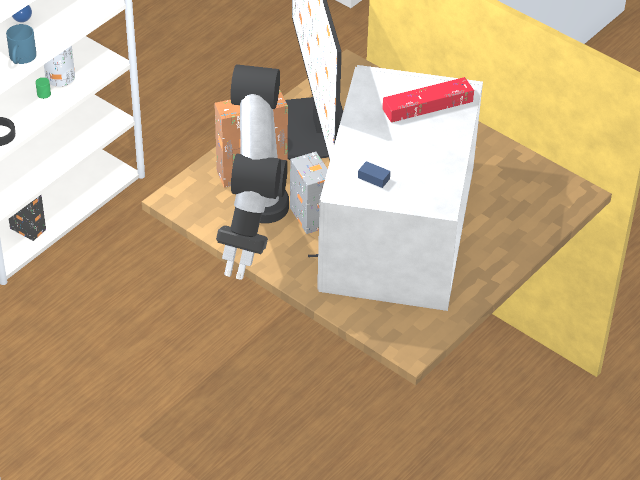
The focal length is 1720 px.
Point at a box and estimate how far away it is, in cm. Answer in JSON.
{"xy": [307, 189], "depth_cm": 389.3}
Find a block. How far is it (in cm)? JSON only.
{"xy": [374, 174], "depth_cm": 369.8}
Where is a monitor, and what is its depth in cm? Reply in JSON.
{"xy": [324, 79], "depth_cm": 393.7}
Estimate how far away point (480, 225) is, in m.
4.03
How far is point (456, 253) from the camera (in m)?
3.94
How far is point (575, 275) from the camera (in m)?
4.53
